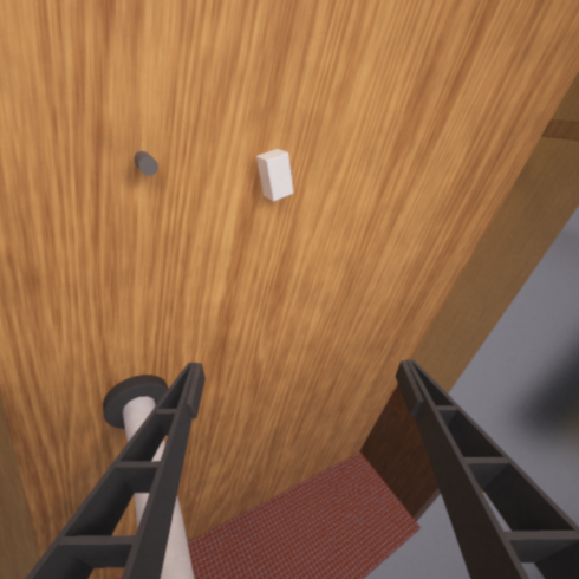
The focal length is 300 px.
Does the block at x=275, y=174 appear closer to the camera than the cylinder at x=145, y=163 in this picture? -> nope
Does the point at x=305, y=92 appear closer to the camera than the point at x=11, y=101 in this picture? -> nope
Does the point at x=170, y=40 appear closer to the camera than the point at x=91, y=485 in this picture? -> yep
Does the point at x=10, y=451 appear closer to the camera than the point at x=503, y=58 in this picture? -> nope
If you stretched a string from the cylinder at x=145, y=163 straight to the point at x=91, y=485, how long would it be? -> 525 millimetres
Depth reading at the point at x=205, y=390? -> 516 millimetres
